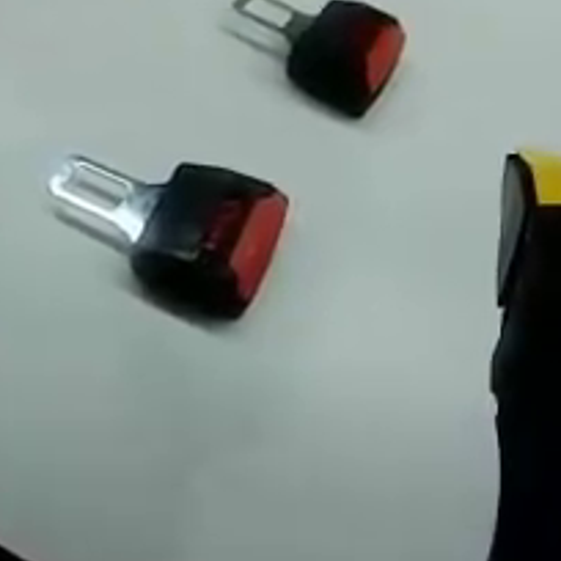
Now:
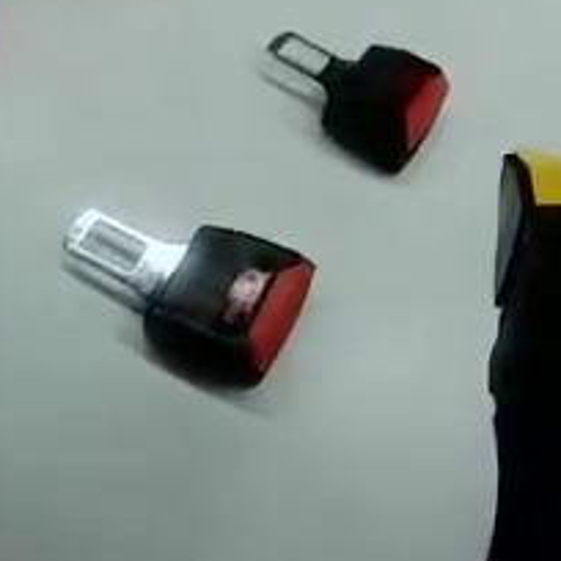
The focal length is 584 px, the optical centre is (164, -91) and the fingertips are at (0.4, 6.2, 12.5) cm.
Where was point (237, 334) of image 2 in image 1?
[219, 264]
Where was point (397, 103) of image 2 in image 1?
[357, 51]
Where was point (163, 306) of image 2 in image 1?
[147, 241]
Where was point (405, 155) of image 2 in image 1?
[367, 99]
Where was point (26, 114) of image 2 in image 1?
[7, 73]
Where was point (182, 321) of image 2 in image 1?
[166, 253]
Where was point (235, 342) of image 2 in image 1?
[217, 273]
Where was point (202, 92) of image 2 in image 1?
[172, 46]
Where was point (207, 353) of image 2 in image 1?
[192, 284]
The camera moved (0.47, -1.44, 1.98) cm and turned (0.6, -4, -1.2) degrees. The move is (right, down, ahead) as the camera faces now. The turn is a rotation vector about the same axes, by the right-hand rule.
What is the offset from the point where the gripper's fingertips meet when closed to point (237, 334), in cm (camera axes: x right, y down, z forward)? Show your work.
Match in image 1: (219, 264)
Lens distortion: too large to triangulate
Depth by eye: about 15.0 cm
Right of the camera: about 2.4 cm
Down from the camera: about 13.6 cm
Offset = (right, down, depth) - fingertips = (2.4, 13.6, 15.0) - (0.4, 6.2, 12.5) = (2.0, 7.4, 2.5) cm
Would the fingertips close on that exact spot? no
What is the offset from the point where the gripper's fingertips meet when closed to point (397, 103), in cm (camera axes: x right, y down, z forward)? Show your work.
Match in image 1: (357, 51)
Lens distortion: too large to triangulate
Depth by eye: about 23.3 cm
Right of the camera: about 10.3 cm
Down from the camera: about 8.5 cm
Offset = (right, down, depth) - fingertips = (10.3, 8.5, 23.3) - (0.4, 6.2, 12.5) = (9.9, 2.3, 10.8) cm
Would the fingertips close on that exact spot? no
